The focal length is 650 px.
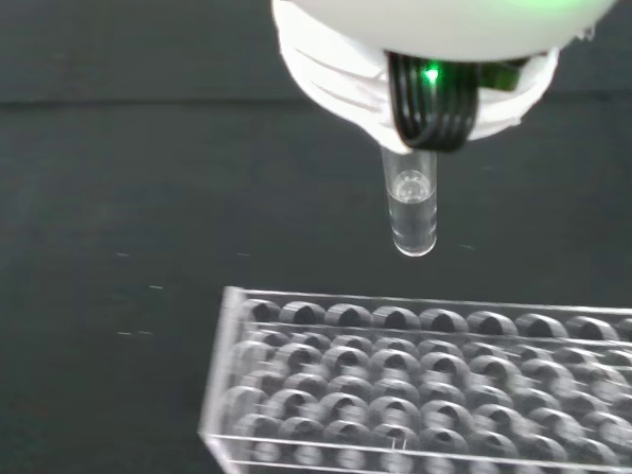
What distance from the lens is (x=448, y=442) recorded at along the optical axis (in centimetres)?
41.4

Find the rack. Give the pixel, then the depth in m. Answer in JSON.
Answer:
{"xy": [424, 382], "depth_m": 0.439}

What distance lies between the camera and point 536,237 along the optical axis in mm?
506

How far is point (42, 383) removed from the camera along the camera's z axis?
0.46 m

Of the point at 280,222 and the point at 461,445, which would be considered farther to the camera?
the point at 280,222

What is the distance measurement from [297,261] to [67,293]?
0.18m

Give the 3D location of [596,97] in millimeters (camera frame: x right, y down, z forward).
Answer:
(255, -127, 591)

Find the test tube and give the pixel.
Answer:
(411, 212)

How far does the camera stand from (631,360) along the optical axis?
437 millimetres

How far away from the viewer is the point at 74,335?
48.2 centimetres

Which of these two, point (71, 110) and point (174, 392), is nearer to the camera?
point (174, 392)

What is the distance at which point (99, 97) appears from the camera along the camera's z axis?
25.04 inches

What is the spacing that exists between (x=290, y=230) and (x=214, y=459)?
0.19 m

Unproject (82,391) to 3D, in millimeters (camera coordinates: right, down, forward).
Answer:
(-162, 108, 456)

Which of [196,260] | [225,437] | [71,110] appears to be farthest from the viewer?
[71,110]

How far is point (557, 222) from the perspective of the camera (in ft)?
1.69

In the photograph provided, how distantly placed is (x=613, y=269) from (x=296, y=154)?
0.27 metres

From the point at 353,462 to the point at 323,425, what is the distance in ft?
0.10

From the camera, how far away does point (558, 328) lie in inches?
17.98
